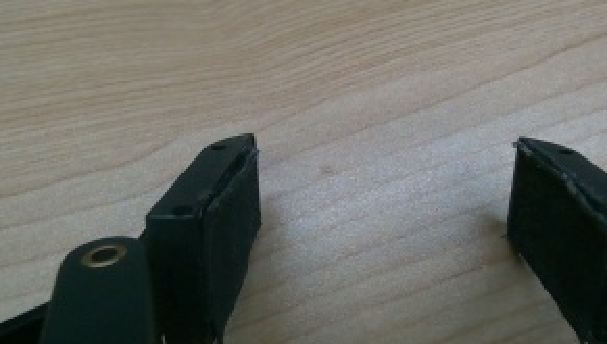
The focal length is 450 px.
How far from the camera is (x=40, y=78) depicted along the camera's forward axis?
0.444 ft

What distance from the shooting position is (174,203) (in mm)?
70

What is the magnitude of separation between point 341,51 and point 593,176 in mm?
80

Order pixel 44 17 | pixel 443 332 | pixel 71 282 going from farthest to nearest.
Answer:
pixel 44 17, pixel 443 332, pixel 71 282

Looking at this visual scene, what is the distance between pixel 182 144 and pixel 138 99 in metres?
0.021

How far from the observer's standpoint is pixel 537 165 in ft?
0.264

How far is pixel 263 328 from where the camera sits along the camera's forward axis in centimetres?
10.0

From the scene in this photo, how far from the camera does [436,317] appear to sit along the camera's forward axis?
0.320 feet

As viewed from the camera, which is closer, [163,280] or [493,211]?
[163,280]

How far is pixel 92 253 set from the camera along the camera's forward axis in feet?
0.219

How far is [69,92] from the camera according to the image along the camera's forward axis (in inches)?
5.20

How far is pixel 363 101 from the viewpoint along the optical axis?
0.124m

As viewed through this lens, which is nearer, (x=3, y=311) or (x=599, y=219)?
(x=599, y=219)

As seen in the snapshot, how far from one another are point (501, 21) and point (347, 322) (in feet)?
0.330

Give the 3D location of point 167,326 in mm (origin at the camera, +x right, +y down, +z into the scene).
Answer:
(-20, 23, 72)

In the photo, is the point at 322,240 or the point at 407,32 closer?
the point at 322,240

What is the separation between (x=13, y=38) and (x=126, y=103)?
4.7 centimetres

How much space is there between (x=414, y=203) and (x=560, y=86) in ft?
0.187

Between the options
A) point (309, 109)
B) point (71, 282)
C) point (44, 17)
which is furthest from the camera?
point (44, 17)

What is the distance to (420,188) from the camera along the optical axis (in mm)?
111

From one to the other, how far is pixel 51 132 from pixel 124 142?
2.1 cm

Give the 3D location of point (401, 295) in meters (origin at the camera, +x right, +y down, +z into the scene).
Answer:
(0.022, 0.027, 0.100)

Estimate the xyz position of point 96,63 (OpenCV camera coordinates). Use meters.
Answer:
(-0.060, -0.032, 0.136)
